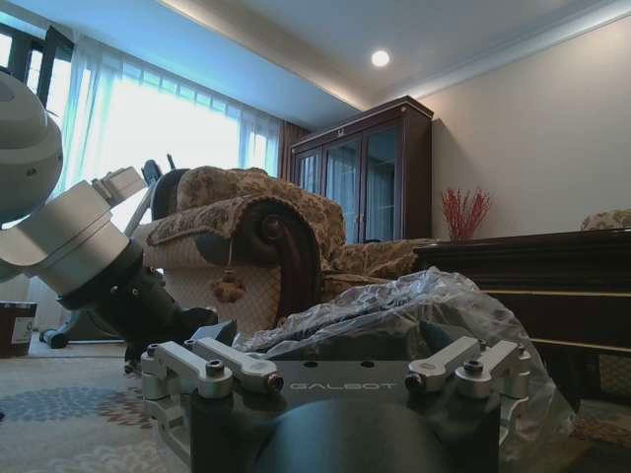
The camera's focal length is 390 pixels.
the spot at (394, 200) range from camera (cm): 326.5
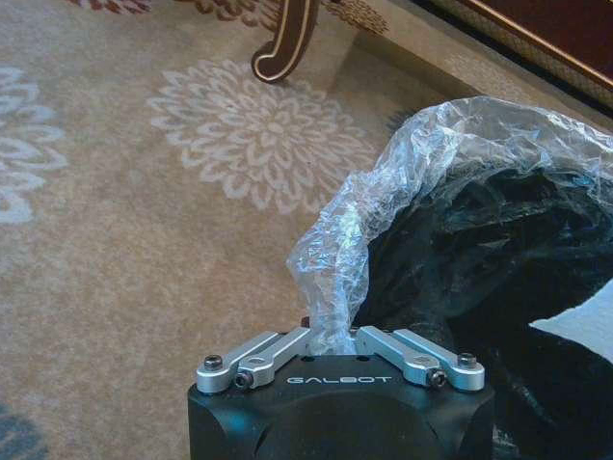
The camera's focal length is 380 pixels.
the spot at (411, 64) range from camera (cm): 125.1
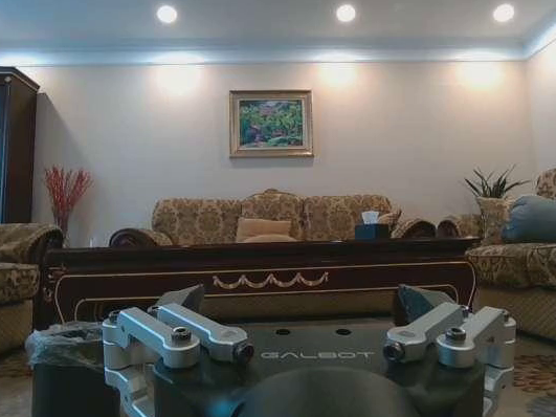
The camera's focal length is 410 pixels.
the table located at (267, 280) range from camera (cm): 164.0
